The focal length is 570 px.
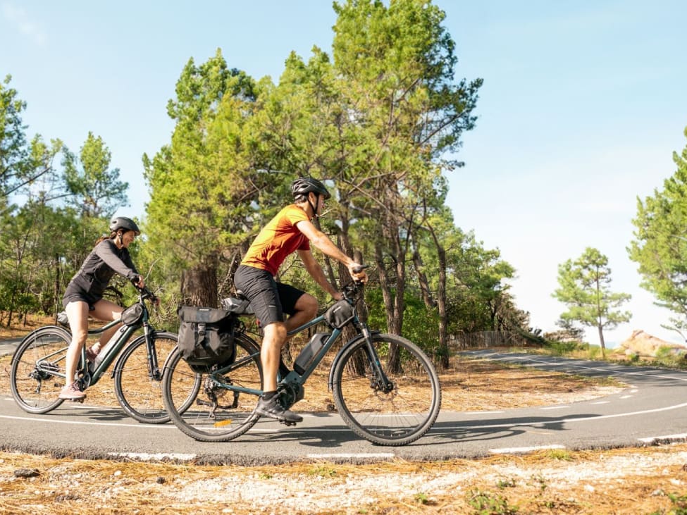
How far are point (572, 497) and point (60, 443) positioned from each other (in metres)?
3.66

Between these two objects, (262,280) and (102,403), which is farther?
(102,403)

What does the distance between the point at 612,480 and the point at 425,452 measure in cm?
128

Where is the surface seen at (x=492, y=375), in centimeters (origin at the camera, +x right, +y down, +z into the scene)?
(445, 352, 1719)

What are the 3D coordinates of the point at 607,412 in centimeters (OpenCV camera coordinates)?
(313, 184, 683)

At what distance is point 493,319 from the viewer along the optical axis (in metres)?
48.9

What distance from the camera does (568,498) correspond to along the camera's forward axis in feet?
10.3

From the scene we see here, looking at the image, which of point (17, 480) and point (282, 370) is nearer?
point (17, 480)

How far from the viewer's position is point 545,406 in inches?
342

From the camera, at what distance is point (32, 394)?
20.4ft

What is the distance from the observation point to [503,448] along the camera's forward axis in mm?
4397

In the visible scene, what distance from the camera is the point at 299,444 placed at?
4.54 metres

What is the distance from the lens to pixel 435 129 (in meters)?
15.1

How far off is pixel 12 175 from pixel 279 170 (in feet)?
81.1

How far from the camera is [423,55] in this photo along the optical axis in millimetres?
13476

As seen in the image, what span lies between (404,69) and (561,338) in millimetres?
42687

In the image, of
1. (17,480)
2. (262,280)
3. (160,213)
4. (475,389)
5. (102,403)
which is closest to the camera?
(17,480)

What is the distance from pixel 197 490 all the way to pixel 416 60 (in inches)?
455

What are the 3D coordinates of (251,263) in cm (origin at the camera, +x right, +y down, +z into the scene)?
(-77, 5, 477)

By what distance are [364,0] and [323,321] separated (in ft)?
35.5

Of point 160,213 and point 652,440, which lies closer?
point 652,440

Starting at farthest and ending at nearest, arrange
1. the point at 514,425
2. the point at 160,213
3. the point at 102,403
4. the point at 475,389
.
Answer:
1. the point at 160,213
2. the point at 475,389
3. the point at 102,403
4. the point at 514,425

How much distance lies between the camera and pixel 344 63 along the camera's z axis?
13.4 metres
